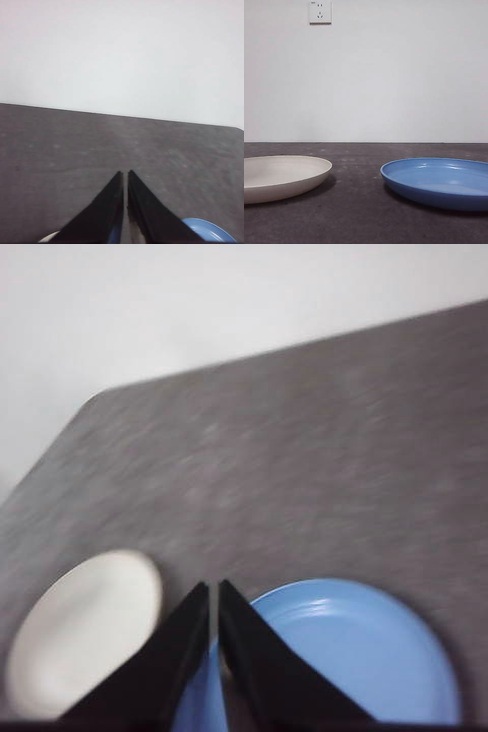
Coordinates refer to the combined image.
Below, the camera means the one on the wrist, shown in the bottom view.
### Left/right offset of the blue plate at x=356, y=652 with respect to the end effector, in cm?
The sideways correction needed to align the end effector with the blue plate at x=356, y=652 is 11.7 cm to the right.

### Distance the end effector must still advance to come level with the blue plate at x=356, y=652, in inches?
The approach-axis offset between the TCP and the blue plate at x=356, y=652 is 7.7 in.

